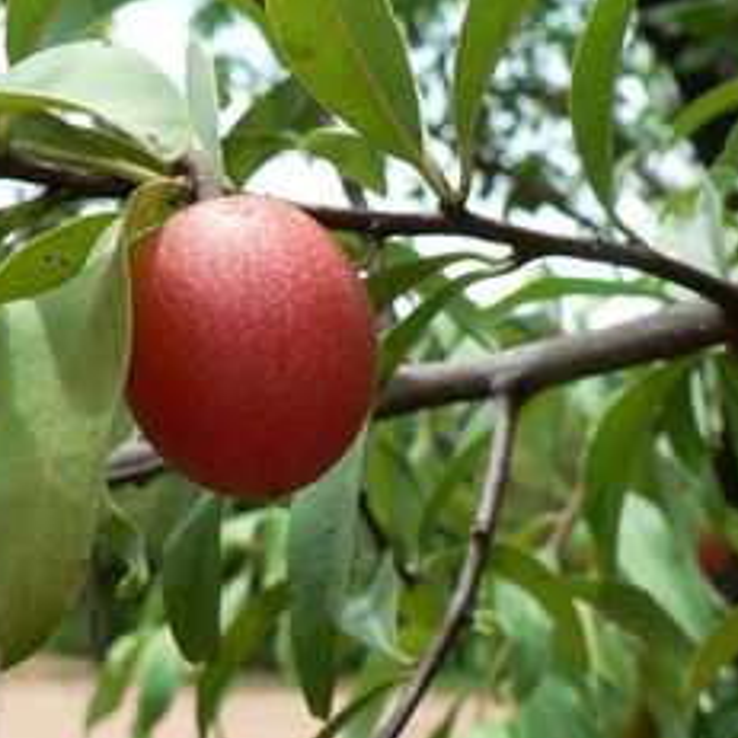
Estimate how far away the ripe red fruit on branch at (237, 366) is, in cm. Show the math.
Opposite edges: (252, 194), (252, 499)
Real size ≈ 3.4 cm
Size in the image = 499 - 194 = 305 px
Focal length ≈ 1510 px
Distance from the camera = focal length · real size / size in the image = 1510 · 3.4 / 305 = 16.8 cm
